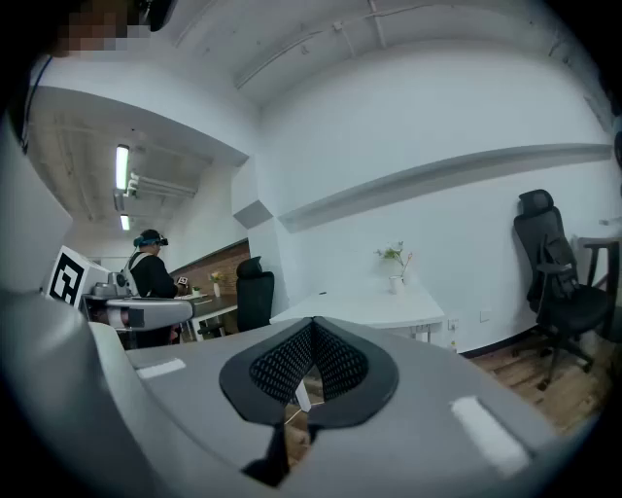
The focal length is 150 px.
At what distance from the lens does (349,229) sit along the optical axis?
44.94 inches

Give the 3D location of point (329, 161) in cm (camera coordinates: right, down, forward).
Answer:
(14.0, -65.8, 105.3)

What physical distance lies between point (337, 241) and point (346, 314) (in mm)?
653

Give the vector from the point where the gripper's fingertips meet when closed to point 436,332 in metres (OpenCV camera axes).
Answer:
(0.480, 0.274, 0.303)

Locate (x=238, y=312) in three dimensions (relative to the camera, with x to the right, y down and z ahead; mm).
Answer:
(-676, 614, 1203)

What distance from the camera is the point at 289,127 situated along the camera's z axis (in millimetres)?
1276

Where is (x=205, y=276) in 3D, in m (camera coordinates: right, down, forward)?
(-1.998, 0.576, 2.375)

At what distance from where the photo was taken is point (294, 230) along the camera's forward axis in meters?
1.399

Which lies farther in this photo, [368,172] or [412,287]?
[368,172]

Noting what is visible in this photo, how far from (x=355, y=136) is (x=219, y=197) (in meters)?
2.077

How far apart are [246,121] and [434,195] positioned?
6.837 ft

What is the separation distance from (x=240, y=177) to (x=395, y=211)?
4.784 ft

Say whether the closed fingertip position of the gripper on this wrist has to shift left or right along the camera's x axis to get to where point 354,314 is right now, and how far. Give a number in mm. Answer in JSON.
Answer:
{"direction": "right", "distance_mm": 201}

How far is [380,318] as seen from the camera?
0.520 metres

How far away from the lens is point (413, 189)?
901mm

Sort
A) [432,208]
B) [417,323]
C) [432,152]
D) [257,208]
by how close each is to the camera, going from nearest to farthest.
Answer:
[417,323] < [432,152] < [432,208] < [257,208]

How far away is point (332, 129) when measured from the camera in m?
1.044

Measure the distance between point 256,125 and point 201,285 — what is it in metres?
2.930

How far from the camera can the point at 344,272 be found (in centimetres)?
115.7

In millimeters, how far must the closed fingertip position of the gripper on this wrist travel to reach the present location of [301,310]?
790

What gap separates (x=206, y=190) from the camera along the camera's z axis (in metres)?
2.312

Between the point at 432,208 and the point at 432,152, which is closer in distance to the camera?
the point at 432,152

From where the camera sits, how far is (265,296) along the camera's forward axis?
3.563ft

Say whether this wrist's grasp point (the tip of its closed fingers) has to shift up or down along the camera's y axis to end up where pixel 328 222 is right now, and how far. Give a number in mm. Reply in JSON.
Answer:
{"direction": "up", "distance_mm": 255}

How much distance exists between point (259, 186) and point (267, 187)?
10.8 centimetres

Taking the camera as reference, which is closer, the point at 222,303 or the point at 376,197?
the point at 376,197

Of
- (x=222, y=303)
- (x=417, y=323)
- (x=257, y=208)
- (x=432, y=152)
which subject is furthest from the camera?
(x=222, y=303)
